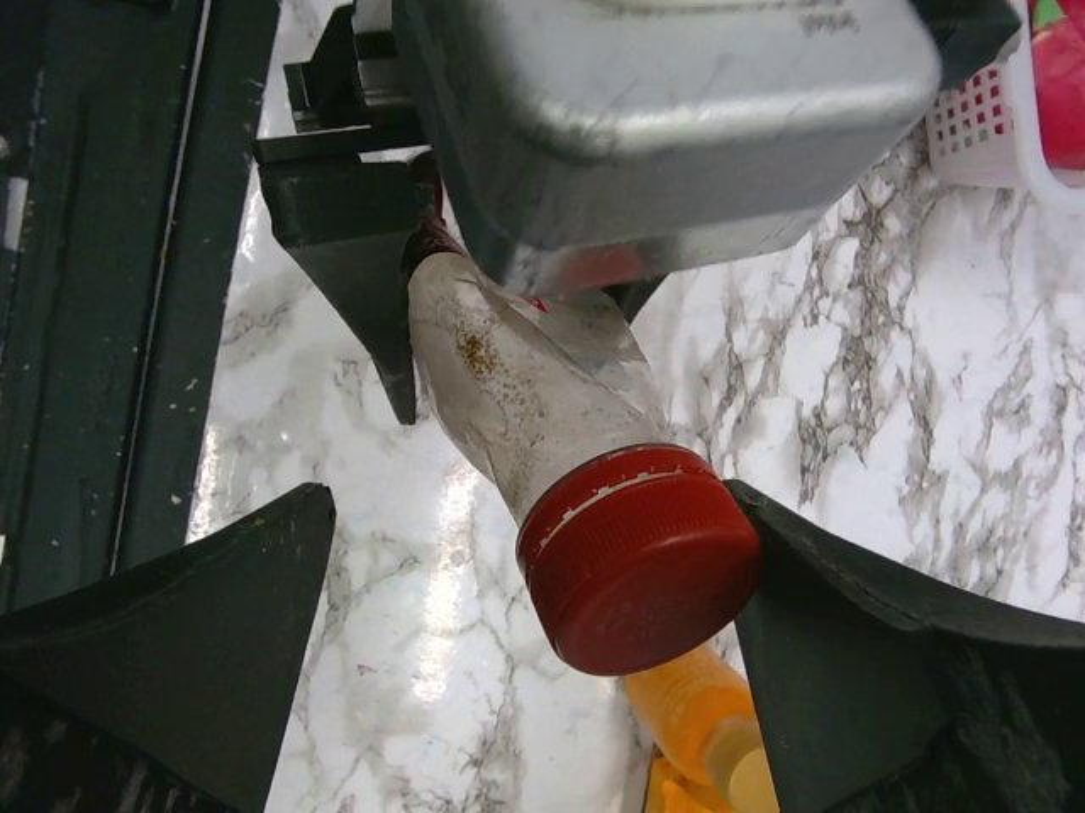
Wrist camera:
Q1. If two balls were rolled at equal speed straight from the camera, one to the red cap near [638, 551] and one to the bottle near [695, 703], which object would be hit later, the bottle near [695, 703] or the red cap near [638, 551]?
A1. The bottle.

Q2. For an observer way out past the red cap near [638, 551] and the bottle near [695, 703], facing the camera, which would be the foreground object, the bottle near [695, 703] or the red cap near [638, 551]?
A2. The bottle.

